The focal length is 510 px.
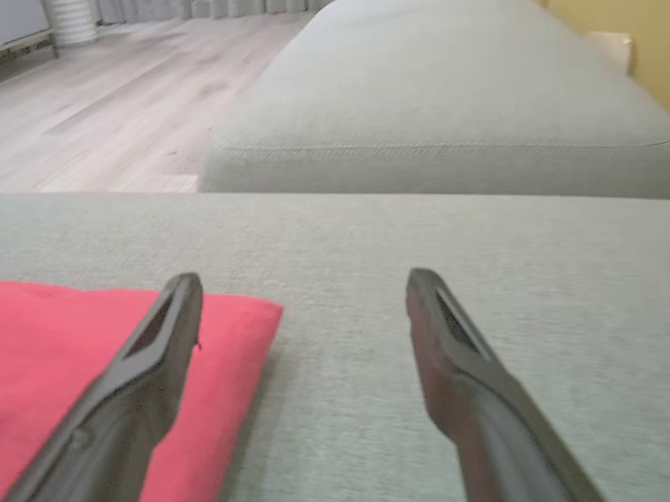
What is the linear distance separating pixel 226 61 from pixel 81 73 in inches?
29.16

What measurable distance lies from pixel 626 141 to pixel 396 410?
1.549 ft

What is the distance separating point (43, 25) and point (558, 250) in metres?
3.21

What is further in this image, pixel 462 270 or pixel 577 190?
pixel 577 190

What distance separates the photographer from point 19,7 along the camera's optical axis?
8.152 ft

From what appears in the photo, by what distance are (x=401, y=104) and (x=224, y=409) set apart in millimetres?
495

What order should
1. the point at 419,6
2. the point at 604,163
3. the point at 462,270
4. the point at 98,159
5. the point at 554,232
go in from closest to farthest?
1. the point at 462,270
2. the point at 554,232
3. the point at 604,163
4. the point at 419,6
5. the point at 98,159

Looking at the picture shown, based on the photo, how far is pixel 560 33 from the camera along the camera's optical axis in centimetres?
84.5

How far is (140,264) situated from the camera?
299 millimetres

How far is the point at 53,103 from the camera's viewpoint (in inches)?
79.33

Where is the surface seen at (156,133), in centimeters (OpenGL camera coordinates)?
(-58.5, 38.7, -162.5)

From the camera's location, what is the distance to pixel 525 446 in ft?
0.23

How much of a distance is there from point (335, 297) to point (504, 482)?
0.639 feet

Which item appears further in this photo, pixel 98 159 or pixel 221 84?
pixel 221 84

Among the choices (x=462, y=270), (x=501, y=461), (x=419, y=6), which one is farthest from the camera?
(x=419, y=6)

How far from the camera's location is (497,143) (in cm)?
54.6

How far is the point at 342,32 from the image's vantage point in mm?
922

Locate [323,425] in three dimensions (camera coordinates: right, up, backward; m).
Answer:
(-0.005, -0.067, -0.195)

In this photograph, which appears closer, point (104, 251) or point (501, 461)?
point (501, 461)

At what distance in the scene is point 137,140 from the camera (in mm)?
1588

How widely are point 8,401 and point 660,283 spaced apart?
0.959 feet

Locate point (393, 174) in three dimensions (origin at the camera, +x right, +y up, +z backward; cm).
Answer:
(6.3, 8.3, -55.8)

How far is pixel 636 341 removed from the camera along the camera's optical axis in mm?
227
